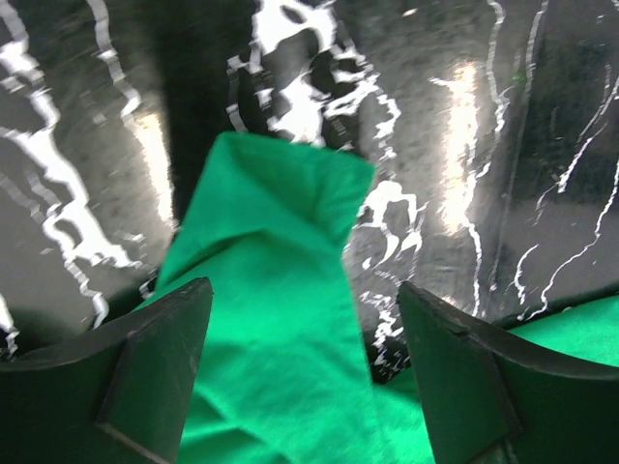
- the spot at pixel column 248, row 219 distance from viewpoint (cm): 15.6
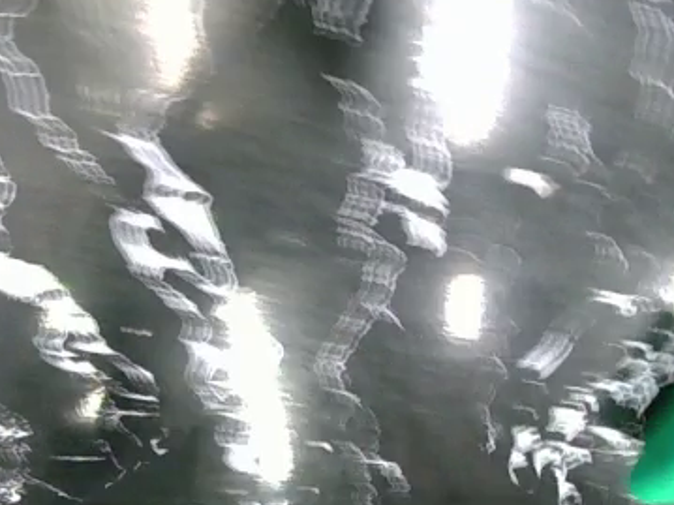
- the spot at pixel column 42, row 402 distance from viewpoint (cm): 26.1
